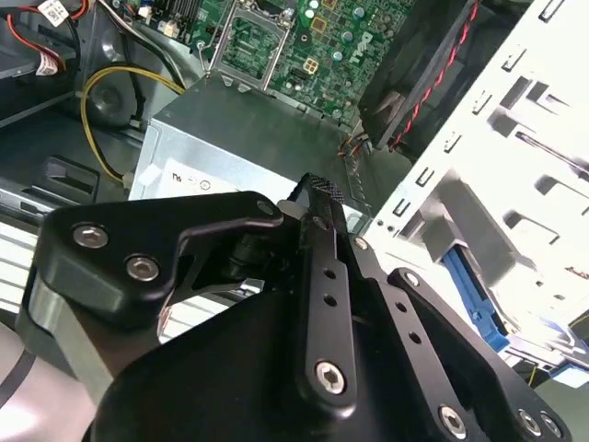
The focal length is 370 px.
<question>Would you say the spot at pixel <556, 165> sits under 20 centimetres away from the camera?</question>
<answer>No.</answer>
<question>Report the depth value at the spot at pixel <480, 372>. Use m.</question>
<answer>0.090 metres.</answer>
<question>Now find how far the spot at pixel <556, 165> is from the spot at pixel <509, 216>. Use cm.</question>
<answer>6.7 centimetres.</answer>
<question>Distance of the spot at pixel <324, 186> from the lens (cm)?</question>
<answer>15.5 centimetres.</answer>
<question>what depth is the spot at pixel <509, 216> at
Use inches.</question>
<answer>15.5 inches.</answer>
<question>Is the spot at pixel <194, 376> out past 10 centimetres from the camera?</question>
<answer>No.</answer>
